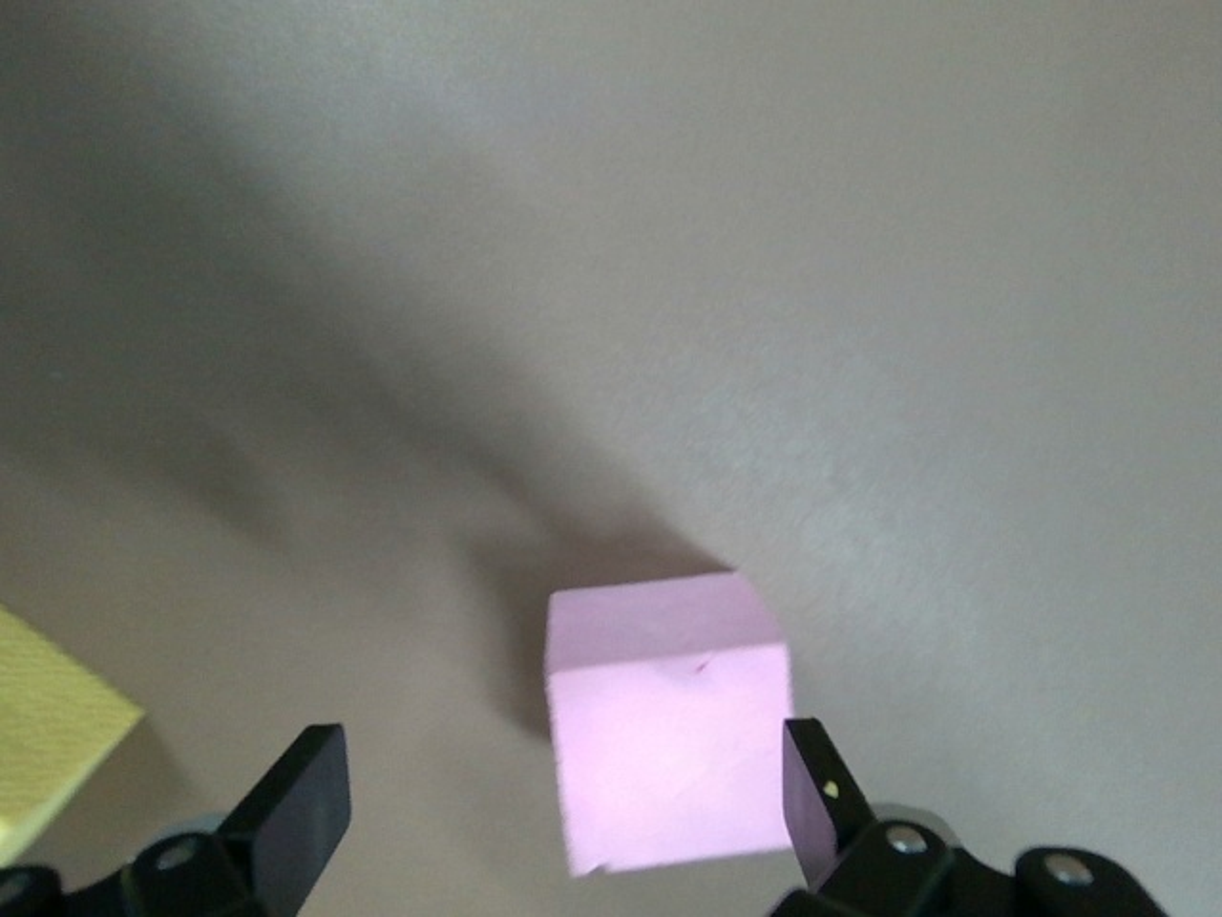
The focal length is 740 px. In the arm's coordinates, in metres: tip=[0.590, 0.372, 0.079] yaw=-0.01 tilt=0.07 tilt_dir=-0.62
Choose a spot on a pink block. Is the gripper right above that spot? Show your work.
Pink block: at (669, 673)
Where the gripper would land: (566, 679)
Offset right in the picture ≈ 0.026 m
Offset up in the picture ≈ 0.000 m
Picture right, in the arm's axes = (cos(yaw), sin(yaw)) = (cos(-0.01), sin(-0.01)) = (1.000, -0.010)
Picture up, in the arm's axes = (-sin(yaw), cos(yaw)) = (0.010, 1.000)
Move = offset right * picture right + offset up * picture up = 0.026 * (1.000, -0.010) + 0.000 * (0.010, 1.000) = (0.026, 0.000) m
New position = tip + move = (0.590, 0.372) + (0.026, 0.000) = (0.616, 0.372) m
Distance to move = sqrt(0.026^2 + 0.000^2) = 0.026 m
Lined up (within 0.02 m)? 0.026 >= 0.02, so no
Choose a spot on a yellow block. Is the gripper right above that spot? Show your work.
Yellow block: at (65, 717)
Where the gripper would land: (566, 679)
Offset right in the picture ≈ -0.147 m
Offset up in the picture ≈ -0.021 m
Picture right, in the arm's axes = (cos(yaw), sin(yaw)) = (cos(-0.01), sin(-0.01)) = (1.000, -0.010)
Picture up, in the arm's axes = (-sin(yaw), cos(yaw)) = (0.010, 1.000)
Move = offset right * picture right + offset up * picture up = -0.147 * (1.000, -0.010) + (-0.021) * (0.010, 1.000) = (-0.147, -0.020) m
New position = tip + move = (0.590, 0.372) + (-0.147, -0.020) = (0.443, 0.352) m
Distance to move = sqrt((-0.147)^2 + (-0.020)^2) = 0.148 m
Lined up (within 0.02 m)? 0.148 >= 0.02, so no
